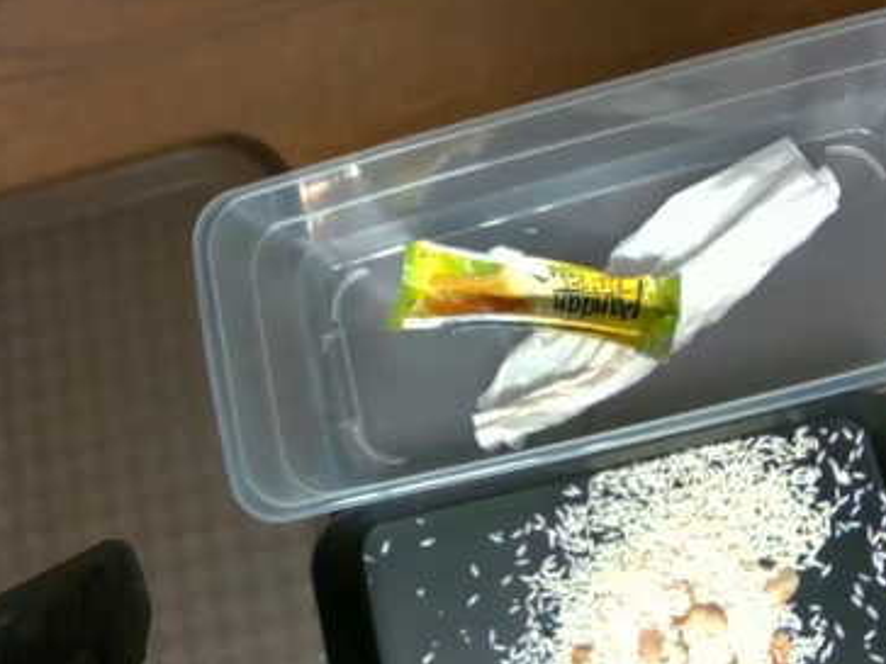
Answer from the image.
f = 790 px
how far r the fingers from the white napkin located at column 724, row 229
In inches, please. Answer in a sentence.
The gap between the jaw tips and the white napkin located at column 724, row 229 is about 11.6 in.
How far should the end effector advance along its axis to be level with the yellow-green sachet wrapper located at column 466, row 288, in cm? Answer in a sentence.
Projected onto the approach axis, the distance from the fingertips to the yellow-green sachet wrapper located at column 466, row 288 comes to 27.3 cm.
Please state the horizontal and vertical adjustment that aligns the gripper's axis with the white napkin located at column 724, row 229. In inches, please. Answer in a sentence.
The alignment correction needed for the white napkin located at column 724, row 229 in the end effector's frame is 3.5 in right and 1.6 in down.
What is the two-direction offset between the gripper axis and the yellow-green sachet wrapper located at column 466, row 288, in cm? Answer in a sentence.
The in-plane displacement from the gripper axis to the yellow-green sachet wrapper located at column 466, row 288 amounts to 3.0 cm left and 6.7 cm down.
